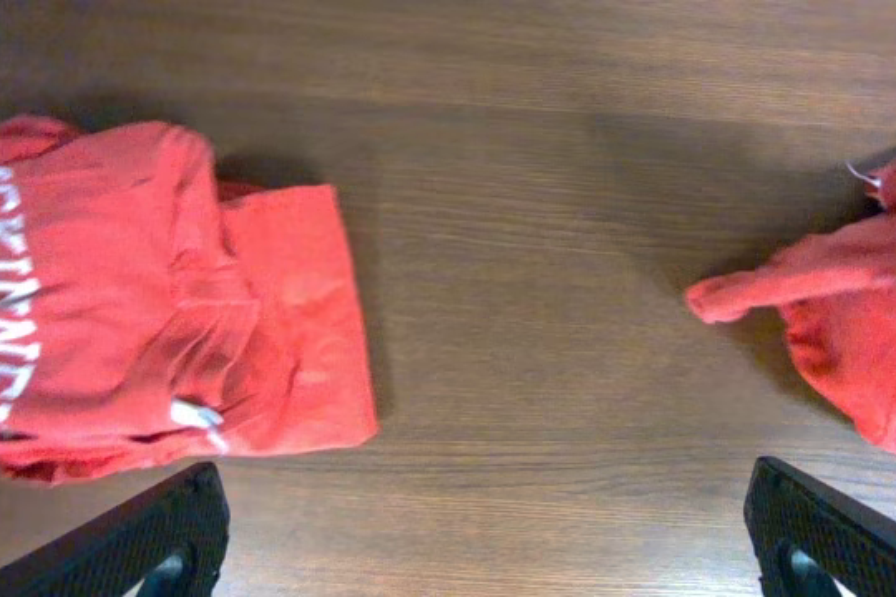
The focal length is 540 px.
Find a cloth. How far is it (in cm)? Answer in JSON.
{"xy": [166, 349], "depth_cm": 32.5}
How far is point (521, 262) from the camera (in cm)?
38.6
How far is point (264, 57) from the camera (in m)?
0.397
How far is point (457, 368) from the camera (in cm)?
37.8
